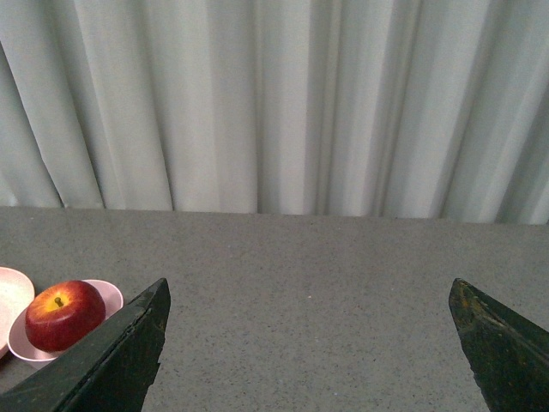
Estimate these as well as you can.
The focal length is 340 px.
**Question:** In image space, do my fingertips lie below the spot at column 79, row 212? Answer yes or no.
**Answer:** yes

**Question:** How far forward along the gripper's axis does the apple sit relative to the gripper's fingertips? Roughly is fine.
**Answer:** 7 inches

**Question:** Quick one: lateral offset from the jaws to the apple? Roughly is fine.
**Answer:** 9 inches to the left

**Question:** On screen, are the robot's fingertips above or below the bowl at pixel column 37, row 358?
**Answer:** above

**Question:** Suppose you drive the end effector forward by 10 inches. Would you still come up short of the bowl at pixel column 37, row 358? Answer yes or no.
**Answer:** no

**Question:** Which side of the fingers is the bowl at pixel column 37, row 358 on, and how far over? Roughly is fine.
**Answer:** 11 inches to the left

